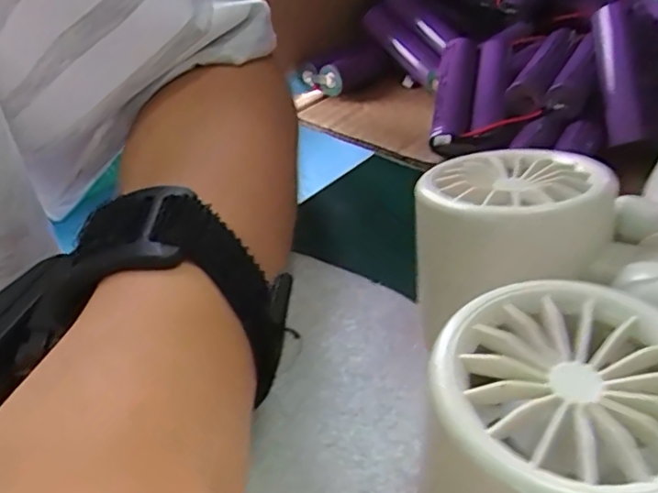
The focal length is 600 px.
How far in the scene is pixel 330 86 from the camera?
352 millimetres

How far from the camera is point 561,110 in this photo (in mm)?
283

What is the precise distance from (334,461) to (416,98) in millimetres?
242

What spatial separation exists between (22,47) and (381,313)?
144 millimetres

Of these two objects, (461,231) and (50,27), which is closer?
(461,231)

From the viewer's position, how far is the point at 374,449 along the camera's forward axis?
164 millimetres

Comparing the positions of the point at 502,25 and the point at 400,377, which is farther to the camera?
the point at 502,25

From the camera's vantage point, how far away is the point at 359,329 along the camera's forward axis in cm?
20.1

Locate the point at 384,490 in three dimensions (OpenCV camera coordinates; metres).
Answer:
(0.014, 0.063, 0.154)

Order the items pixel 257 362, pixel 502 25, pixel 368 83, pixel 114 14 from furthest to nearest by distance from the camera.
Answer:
pixel 368 83 > pixel 502 25 > pixel 114 14 > pixel 257 362

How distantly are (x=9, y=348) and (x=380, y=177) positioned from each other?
200 mm

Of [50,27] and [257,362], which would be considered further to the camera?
[50,27]

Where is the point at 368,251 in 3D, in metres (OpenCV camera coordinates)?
(0.017, 0.002, 0.262)

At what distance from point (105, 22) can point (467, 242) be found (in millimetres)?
139

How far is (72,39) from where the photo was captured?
0.197 m

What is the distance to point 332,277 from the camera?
22.8 centimetres

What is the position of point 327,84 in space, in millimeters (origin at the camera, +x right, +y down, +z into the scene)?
(-1, -96, 354)

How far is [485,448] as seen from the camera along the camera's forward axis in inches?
4.05

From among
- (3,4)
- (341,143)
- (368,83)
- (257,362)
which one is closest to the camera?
(257,362)

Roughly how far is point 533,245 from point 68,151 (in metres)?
0.173

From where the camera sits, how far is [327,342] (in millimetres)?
195

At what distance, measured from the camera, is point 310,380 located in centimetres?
18.4

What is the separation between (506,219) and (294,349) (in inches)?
2.53
